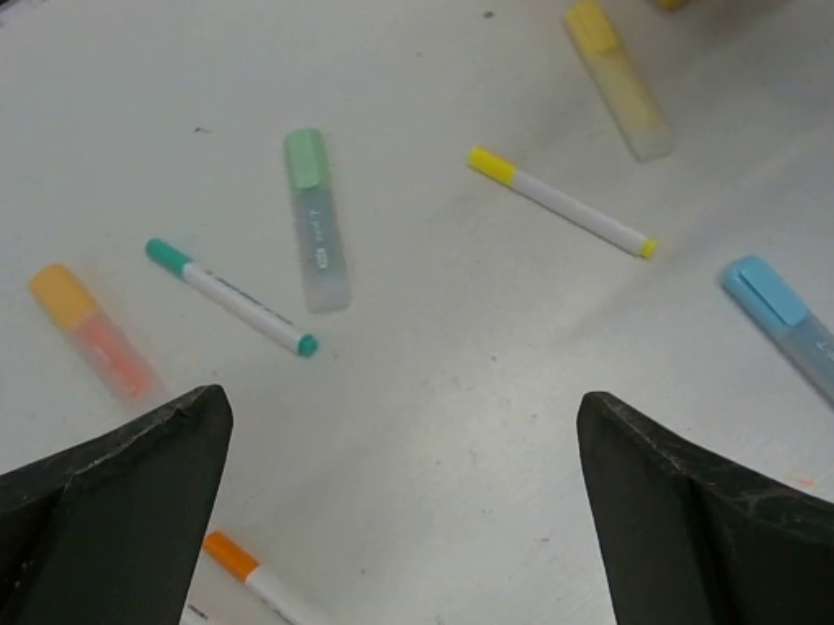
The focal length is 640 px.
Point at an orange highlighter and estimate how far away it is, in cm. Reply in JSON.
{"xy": [64, 297], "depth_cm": 36.7}
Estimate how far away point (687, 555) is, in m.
0.087
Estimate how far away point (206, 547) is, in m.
0.330
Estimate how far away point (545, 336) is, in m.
0.359
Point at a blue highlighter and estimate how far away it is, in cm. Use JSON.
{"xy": [753, 284], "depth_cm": 34.6}
